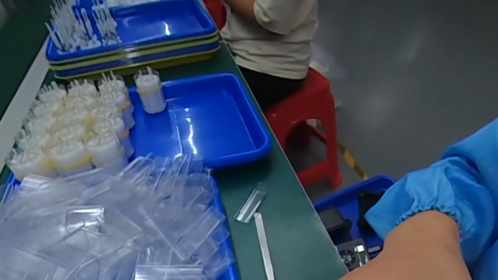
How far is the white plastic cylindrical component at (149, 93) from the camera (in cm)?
57.6
